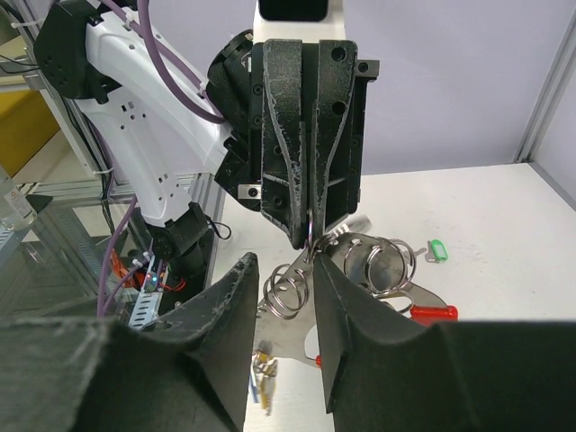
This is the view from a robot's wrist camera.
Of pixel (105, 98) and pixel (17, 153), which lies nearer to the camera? Looks like pixel (105, 98).
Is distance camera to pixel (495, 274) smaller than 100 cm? yes
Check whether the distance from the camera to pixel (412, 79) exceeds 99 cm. no
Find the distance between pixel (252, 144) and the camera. Its depth is about 21.6 cm.
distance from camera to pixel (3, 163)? Around 231.3 cm.
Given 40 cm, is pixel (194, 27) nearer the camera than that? no
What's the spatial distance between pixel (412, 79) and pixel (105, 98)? Best guess: 59.1 cm.
